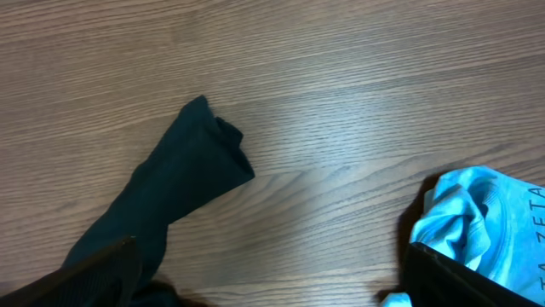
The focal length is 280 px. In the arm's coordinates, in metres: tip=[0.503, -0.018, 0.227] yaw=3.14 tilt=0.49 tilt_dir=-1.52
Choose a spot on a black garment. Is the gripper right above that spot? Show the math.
Black garment: at (196, 166)
Where the gripper would land: (278, 190)
Error right in the picture ≈ -0.083 m
Error up in the picture ≈ 0.028 m
Picture right, in the arm's axes = (cos(yaw), sin(yaw)) = (cos(3.14), sin(3.14)) = (-1.000, 0.002)
Picture up, in the arm's axes = (-sin(yaw), cos(yaw)) = (-0.002, -1.000)
Move = error right * picture right + error up * picture up = -0.083 * (-1.000, 0.002) + 0.028 * (-0.002, -1.000) = (0.083, -0.028) m
Target = tip + move = (0.503, -0.018) + (0.083, -0.028) = (0.586, -0.046) m
Length of the move = sqrt(0.083^2 + (-0.028)^2) = 0.088 m
Lined up (within 0.02 m)? 0.088 >= 0.02, so no
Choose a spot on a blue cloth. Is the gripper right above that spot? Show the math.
Blue cloth: at (481, 223)
Where the gripper would land: (278, 190)
Error right in the picture ≈ 0.215 m
Error up in the picture ≈ -0.030 m
Picture right, in the arm's axes = (cos(yaw), sin(yaw)) = (cos(3.14), sin(3.14)) = (-1.000, 0.002)
Picture up, in the arm's axes = (-sin(yaw), cos(yaw)) = (-0.002, -1.000)
Move = error right * picture right + error up * picture up = 0.215 * (-1.000, 0.002) + (-0.030) * (-0.002, -1.000) = (-0.215, 0.030) m
Target = tip + move = (0.503, -0.018) + (-0.215, 0.030) = (0.288, 0.012) m
Length of the move = sqrt((-0.215)^2 + 0.030^2) = 0.217 m
Lined up (within 0.02 m)? 0.217 >= 0.02, so no
